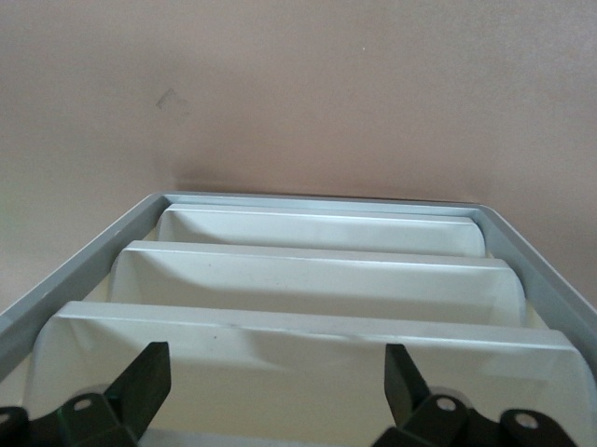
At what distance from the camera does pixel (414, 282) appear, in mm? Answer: 225 mm
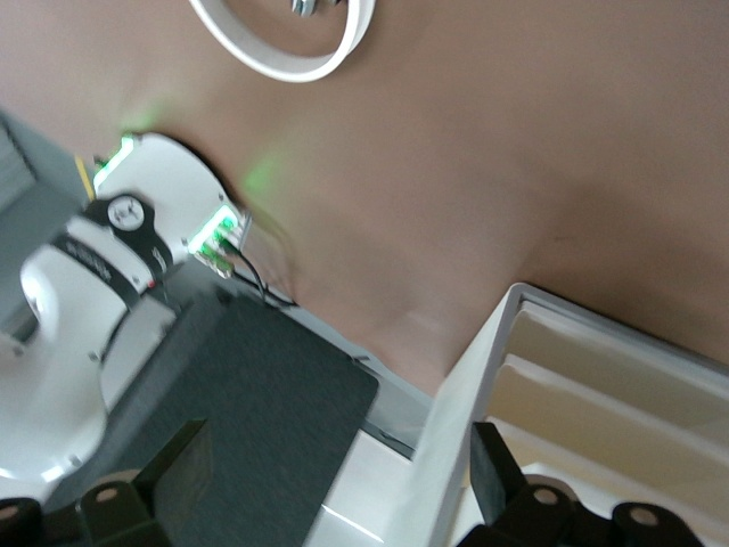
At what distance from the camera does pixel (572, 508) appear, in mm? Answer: 101 mm
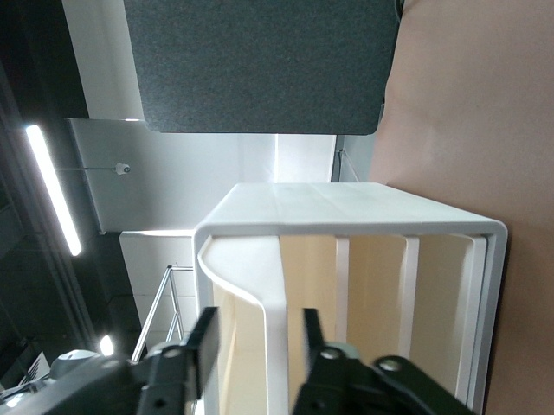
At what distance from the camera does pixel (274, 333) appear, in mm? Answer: 192 mm
